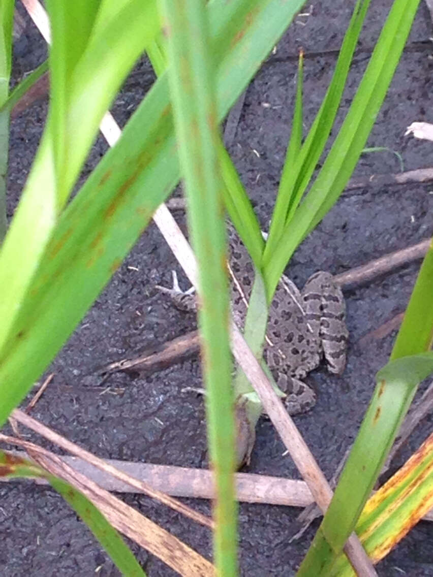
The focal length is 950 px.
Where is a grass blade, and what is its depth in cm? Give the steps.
Pixel: (289, 159)
Edges: (277, 237), (302, 52)
Apparent size = √((302 - 277)² + (237 - 52)²) = 187 px
True size ≈ 5.8 cm
Depth = focal length · true size / apparent size = 950 · 5.8 / 187 = 29.5 cm
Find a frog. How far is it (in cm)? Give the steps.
Pixel: (287, 325)
Edges: (228, 267), (339, 373)
Apparent size = √((339 - 228)² + (373 - 267)²) = 153 px
True size ≈ 6.5 cm
Depth = focal length · true size / apparent size = 950 · 6.5 / 153 = 40.4 cm
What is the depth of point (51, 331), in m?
0.214
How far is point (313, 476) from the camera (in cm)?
28.4
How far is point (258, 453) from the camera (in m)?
0.367
